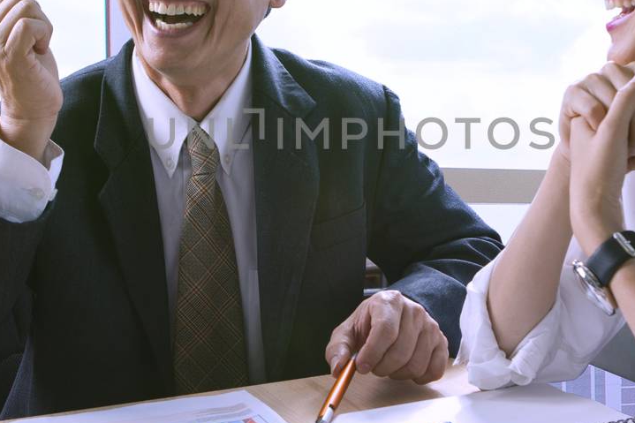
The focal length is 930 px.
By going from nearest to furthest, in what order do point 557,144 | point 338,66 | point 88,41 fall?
point 557,144 → point 338,66 → point 88,41

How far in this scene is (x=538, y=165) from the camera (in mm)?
2827

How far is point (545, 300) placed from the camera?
122 cm

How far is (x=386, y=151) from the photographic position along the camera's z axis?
1.72 meters

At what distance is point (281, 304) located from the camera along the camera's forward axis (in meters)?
1.50

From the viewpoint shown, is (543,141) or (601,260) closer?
(601,260)

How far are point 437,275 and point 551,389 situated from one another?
0.37 meters

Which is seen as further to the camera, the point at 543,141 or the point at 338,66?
the point at 543,141

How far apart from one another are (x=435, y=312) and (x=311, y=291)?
0.23 m

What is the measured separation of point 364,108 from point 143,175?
463mm

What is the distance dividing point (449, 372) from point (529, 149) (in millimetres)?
1647

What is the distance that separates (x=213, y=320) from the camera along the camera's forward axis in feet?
4.75

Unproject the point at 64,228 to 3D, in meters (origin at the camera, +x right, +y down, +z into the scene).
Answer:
(-0.38, 0.02, 1.42)

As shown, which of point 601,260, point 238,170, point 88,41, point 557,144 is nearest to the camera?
point 601,260

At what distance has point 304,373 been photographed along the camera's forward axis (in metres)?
1.52

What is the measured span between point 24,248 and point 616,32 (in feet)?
2.83

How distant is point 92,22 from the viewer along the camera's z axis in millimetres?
2465

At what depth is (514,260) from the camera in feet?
4.10

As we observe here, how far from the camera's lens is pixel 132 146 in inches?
58.4

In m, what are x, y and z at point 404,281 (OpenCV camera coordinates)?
(0.14, 0.11, 1.53)

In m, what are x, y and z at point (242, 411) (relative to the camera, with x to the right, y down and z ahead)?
(-0.09, 0.23, 1.12)

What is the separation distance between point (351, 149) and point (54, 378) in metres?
0.62
